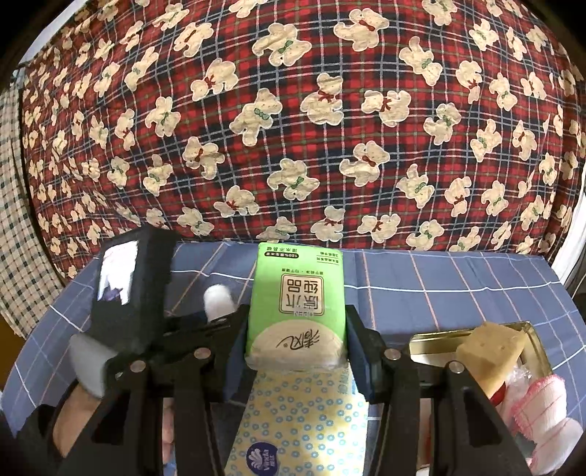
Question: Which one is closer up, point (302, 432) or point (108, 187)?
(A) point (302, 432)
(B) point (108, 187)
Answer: (A) point (302, 432)

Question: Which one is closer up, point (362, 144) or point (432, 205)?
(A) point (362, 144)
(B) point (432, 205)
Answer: (A) point (362, 144)

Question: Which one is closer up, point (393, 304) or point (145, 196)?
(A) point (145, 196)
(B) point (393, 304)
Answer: (B) point (393, 304)

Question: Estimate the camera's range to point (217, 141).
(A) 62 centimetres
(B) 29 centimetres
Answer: (B) 29 centimetres

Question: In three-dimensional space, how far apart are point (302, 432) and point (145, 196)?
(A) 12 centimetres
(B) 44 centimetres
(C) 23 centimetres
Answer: (B) 44 centimetres

